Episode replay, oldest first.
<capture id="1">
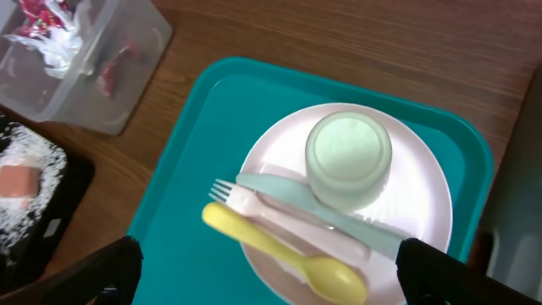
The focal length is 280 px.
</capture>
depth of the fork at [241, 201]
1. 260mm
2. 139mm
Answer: 1
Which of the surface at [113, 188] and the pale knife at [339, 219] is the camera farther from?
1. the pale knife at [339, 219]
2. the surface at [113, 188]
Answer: 2
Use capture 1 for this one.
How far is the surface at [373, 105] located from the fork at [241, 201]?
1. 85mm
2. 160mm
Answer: 2
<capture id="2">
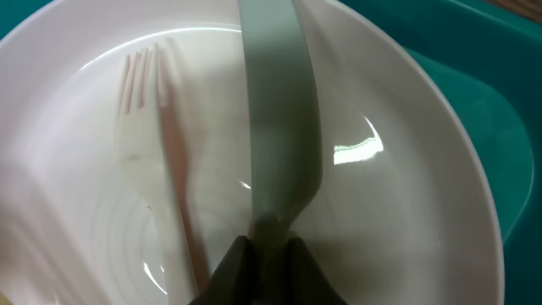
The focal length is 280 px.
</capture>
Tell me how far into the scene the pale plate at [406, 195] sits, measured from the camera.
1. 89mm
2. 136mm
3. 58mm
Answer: 1
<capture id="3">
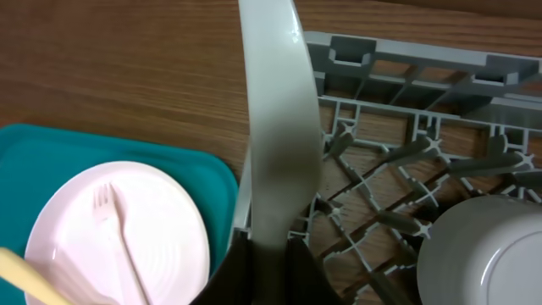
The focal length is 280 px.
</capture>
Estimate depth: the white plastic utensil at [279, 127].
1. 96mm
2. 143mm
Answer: 1
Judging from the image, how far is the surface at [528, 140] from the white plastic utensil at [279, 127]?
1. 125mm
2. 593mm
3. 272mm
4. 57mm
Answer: 3
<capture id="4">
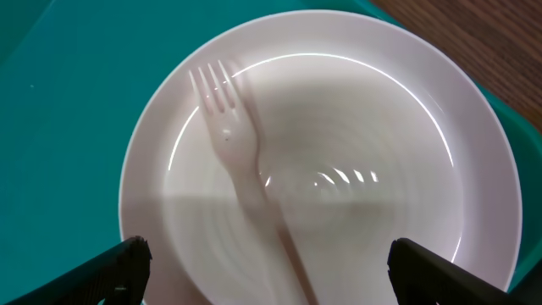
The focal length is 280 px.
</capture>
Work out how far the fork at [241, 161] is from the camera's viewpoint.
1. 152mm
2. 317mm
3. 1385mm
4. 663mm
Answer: 1
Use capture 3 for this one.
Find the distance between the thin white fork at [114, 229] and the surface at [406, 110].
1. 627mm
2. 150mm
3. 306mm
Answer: 3
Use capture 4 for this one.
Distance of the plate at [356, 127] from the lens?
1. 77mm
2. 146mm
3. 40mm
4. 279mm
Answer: 2
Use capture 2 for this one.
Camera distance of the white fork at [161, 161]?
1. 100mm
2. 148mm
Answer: 1
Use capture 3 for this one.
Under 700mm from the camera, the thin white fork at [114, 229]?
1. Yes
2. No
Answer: 1
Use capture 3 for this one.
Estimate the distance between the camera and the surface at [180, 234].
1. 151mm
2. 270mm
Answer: 2
